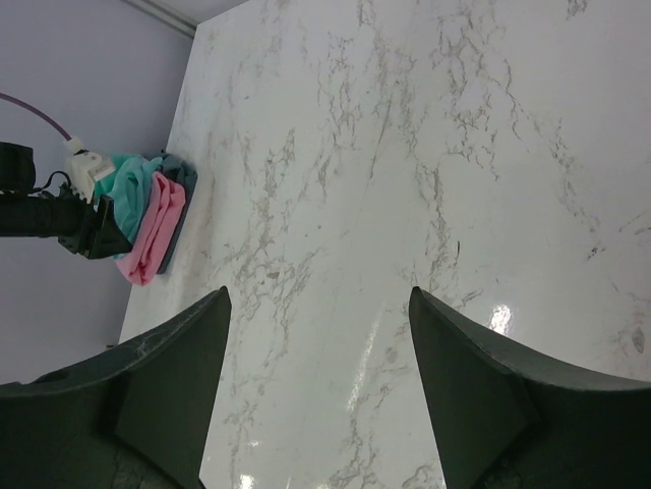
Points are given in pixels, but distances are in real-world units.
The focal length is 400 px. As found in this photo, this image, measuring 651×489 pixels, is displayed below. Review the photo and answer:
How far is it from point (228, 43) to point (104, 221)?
1.211ft

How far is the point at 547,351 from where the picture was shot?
0.257 meters

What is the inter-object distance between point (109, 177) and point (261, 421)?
0.449m

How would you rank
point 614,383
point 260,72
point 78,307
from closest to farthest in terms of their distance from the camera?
point 614,383
point 260,72
point 78,307

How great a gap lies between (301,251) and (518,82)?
0.266m

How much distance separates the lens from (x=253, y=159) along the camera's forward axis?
1.848 ft

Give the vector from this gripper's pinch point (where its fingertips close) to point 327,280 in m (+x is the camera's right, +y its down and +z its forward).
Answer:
(0.005, 0.016, 0.268)

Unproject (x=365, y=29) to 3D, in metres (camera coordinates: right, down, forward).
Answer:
(0.046, -0.239, 0.437)

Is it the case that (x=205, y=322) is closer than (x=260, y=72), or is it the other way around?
(x=205, y=322)

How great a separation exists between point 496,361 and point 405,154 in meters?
0.309

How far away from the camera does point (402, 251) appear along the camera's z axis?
35.4cm

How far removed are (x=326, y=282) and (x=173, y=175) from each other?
15.97 inches

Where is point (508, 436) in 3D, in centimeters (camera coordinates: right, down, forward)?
(3.4, 3.5, 7.2)

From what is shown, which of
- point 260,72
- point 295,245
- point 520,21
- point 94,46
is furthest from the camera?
point 94,46

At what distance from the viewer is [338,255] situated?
0.410 metres

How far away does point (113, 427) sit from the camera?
6.8 centimetres

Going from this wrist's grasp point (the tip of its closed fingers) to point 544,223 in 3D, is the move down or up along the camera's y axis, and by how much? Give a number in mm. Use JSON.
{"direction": "up", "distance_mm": 36}

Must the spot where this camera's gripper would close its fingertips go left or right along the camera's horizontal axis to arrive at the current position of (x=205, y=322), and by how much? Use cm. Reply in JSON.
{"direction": "left", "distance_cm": 3.4}

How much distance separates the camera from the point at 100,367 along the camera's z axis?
80mm

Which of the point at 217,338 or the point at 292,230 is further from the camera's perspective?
the point at 292,230

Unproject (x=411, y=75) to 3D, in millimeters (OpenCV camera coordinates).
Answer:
(84, -162, 379)

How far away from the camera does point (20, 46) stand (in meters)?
0.686

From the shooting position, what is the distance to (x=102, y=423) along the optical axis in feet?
0.213

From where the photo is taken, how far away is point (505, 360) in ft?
0.272

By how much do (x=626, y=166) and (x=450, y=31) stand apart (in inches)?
7.71

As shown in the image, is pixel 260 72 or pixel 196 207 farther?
pixel 196 207

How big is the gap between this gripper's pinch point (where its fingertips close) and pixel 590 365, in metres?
0.195
